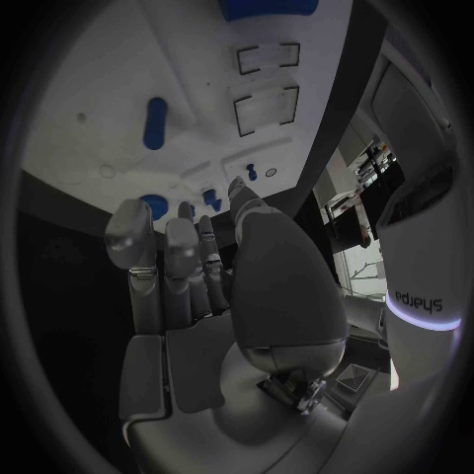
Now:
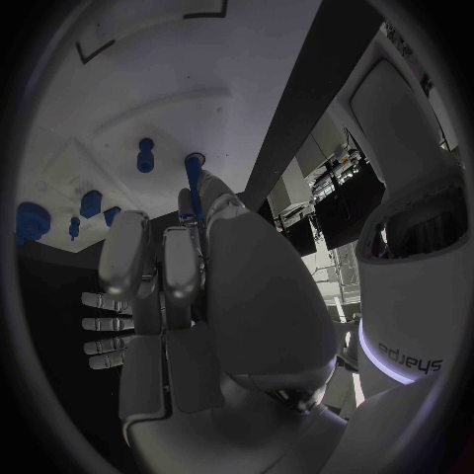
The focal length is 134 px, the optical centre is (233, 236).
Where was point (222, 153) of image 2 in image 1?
[285, 166]
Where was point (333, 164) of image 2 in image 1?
[374, 151]
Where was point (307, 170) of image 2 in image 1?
[350, 159]
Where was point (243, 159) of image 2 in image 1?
[296, 167]
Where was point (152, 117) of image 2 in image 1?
[256, 154]
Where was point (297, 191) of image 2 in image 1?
[342, 180]
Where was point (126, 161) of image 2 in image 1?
[237, 174]
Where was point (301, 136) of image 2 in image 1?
[332, 147]
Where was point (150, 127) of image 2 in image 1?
[254, 159]
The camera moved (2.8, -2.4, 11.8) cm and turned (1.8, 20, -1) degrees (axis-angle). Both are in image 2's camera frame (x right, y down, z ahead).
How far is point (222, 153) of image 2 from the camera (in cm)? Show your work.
Match in image 1: (285, 166)
Lens distortion: too large to triangulate
Estimated depth ≈ 13.7 cm
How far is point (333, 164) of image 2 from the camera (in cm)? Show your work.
Match in image 1: (374, 151)
Lens distortion: too large to triangulate
Estimated depth ≈ 81.2 cm
